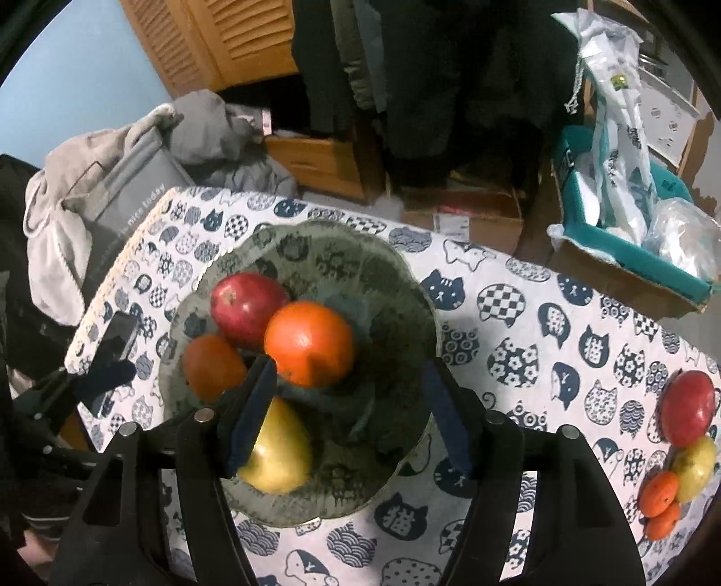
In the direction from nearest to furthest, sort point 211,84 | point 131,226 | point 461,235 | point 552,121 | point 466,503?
point 466,503, point 552,121, point 131,226, point 461,235, point 211,84

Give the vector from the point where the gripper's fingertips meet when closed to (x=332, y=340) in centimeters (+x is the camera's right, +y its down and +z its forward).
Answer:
(-1.1, -0.5, 5.1)

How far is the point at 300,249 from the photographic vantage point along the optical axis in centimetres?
28.1

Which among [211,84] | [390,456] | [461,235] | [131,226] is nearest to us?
[390,456]

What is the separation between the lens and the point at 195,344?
0.683ft

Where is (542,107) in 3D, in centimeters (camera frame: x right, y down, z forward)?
(29.3, -27.7, 27.2)

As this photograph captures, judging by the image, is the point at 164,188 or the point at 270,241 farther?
the point at 164,188

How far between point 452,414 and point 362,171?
2.346 feet

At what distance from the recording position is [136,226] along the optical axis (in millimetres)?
403

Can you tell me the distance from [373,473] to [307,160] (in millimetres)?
780

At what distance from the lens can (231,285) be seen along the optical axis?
21.8cm

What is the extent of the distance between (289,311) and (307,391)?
7.9 cm

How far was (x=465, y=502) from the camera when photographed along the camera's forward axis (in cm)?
13.4

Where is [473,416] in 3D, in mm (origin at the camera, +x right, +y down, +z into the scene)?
(39, 38, 74)

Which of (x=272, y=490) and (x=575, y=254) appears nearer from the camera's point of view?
(x=272, y=490)

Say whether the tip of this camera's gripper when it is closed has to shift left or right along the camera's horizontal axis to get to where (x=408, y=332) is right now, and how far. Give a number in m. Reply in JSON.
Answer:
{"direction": "right", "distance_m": 0.047}

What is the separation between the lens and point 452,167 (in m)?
0.642

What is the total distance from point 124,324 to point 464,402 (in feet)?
1.409

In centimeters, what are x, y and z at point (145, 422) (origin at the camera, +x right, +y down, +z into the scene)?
(-23.8, 15.3, 23.4)

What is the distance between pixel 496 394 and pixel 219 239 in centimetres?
35.2

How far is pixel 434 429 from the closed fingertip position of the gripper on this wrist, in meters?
0.094

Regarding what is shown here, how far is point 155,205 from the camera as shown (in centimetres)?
42.1

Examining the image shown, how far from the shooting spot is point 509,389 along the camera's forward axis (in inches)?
6.44

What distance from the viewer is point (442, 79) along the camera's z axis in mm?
291

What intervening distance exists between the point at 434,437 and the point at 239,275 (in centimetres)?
19.8

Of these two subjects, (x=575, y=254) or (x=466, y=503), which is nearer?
(x=466, y=503)

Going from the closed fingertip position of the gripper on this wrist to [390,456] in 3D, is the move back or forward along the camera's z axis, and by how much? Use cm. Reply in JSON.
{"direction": "forward", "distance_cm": 4.5}
